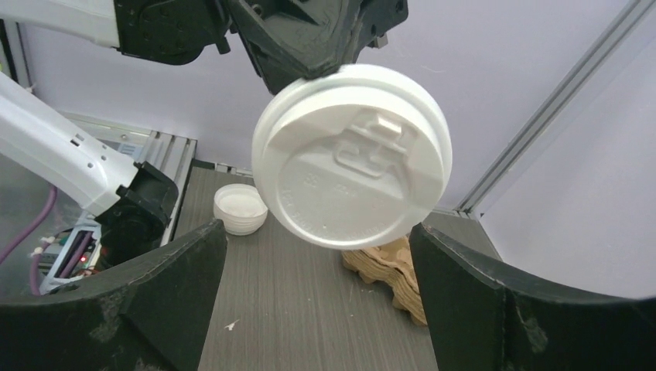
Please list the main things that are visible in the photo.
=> Robot arm, grippers, white lid, white round stack, brown moulded tray, cables, table, walls
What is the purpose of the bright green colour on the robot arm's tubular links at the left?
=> The tubular links of the robot arm are white, not bright green.
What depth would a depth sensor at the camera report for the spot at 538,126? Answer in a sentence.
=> The camera is 761 mm from the spot at 538,126.
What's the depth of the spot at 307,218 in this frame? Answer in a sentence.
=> I'd estimate 155 mm.
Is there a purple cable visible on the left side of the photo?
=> Yes, there is.
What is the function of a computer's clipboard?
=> A clipboard temporarily stores copied or cut data so that it can be pasted elsewhere.
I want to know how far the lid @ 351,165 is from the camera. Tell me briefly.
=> 135 mm or so.
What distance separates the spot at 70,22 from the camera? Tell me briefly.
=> Looks like 247 mm.
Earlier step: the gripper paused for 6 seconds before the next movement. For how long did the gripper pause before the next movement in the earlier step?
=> The gripper paused for 6 seconds.
